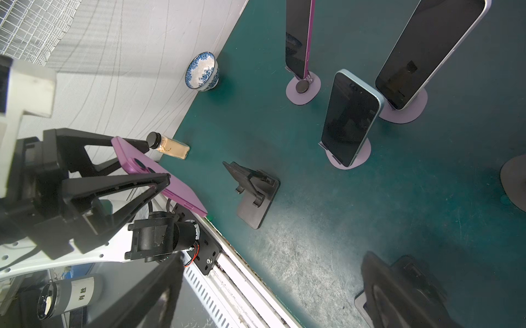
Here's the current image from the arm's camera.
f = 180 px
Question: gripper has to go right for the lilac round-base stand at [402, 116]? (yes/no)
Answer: Yes.

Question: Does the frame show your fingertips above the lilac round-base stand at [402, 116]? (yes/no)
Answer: No.

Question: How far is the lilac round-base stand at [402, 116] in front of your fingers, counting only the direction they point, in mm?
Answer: ~285 mm.

